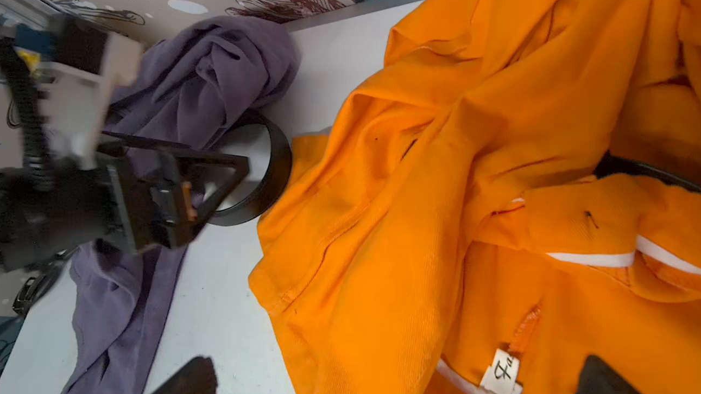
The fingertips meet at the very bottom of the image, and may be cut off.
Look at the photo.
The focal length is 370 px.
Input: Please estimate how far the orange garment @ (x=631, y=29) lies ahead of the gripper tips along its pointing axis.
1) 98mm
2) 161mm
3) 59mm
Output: 2) 161mm
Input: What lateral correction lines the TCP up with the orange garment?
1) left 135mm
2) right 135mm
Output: 2) right 135mm
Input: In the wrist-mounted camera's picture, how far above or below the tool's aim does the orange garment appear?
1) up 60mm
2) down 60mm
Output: 1) up 60mm
